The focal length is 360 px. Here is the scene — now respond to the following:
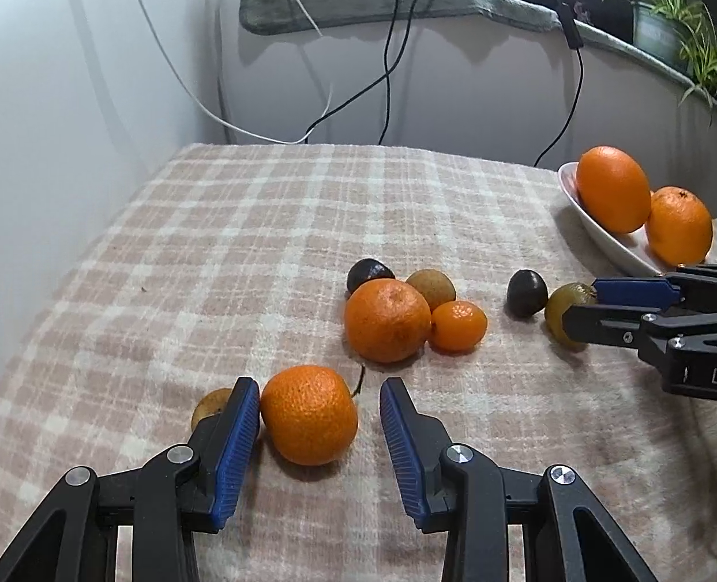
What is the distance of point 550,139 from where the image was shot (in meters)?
0.465

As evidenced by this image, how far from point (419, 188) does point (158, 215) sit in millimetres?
210

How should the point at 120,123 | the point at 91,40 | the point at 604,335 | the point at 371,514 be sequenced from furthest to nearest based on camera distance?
the point at 120,123 → the point at 91,40 → the point at 604,335 → the point at 371,514

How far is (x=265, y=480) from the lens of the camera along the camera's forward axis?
4.61 inches

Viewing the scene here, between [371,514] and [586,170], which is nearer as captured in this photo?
[371,514]

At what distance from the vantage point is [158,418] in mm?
130

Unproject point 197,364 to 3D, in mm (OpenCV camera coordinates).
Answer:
(-75, 35, 152)

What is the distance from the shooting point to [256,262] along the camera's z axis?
0.683 feet

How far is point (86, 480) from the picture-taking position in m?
0.055

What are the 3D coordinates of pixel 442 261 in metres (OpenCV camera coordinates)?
(0.053, -0.019, 0.218)

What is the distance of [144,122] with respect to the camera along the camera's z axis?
10.81 inches

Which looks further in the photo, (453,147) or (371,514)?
(453,147)

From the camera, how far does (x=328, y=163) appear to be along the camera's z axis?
12.11 inches

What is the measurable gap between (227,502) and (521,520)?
0.071 metres

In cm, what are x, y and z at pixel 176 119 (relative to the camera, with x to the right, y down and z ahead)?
(-20.5, -20.2, 33.7)

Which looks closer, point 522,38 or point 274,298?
point 274,298

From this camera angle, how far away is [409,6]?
344 mm

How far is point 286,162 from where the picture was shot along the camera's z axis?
30.9 centimetres

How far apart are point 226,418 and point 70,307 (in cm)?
16.5

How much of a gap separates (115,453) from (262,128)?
0.488 meters

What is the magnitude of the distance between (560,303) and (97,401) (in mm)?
240

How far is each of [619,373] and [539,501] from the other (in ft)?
0.461

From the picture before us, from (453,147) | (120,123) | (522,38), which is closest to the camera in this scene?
(120,123)
